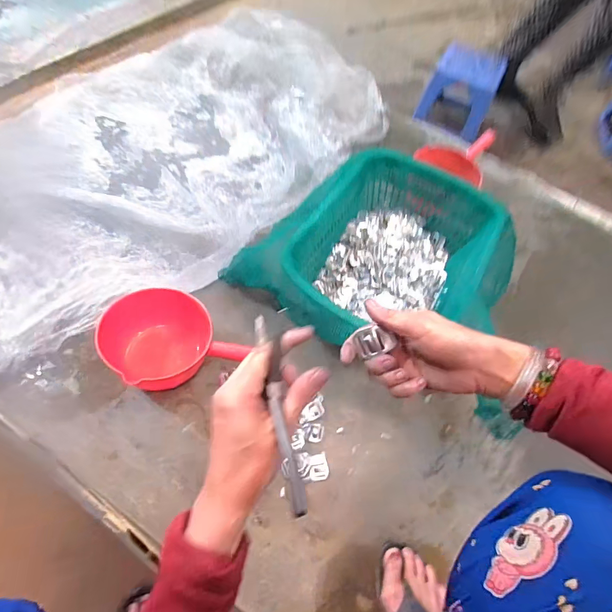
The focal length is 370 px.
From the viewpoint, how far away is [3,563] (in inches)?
27.04

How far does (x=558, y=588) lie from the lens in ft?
0.852

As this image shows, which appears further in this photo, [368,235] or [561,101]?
[561,101]

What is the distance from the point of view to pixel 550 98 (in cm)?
130.7

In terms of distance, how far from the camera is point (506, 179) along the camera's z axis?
3.639 ft

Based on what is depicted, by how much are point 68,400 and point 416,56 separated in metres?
1.894

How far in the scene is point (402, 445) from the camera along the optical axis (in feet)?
2.204

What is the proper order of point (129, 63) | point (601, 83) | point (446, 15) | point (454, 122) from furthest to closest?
point (446, 15), point (601, 83), point (454, 122), point (129, 63)

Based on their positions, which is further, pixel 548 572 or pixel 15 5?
pixel 15 5

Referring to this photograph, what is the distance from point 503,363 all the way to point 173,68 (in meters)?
1.358

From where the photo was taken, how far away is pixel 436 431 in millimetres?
685

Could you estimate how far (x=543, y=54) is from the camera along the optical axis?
4.419 ft

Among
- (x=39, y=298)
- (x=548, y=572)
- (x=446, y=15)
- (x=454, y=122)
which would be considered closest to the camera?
(x=548, y=572)

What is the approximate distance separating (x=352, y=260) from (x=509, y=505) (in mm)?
543

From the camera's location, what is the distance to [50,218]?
0.848 metres

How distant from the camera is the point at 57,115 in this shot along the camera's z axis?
106.0 cm

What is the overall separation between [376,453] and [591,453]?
0.424 metres

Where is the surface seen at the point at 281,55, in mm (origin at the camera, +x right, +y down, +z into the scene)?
(-80, -818, 1200)

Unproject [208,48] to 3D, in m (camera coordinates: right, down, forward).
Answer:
(-0.329, -0.867, 1.235)

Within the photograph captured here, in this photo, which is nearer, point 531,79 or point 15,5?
point 531,79

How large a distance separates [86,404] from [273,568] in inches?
16.21

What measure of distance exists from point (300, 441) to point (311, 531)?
5.32 inches

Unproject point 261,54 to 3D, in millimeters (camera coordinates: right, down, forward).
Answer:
(-148, -830, 1210)
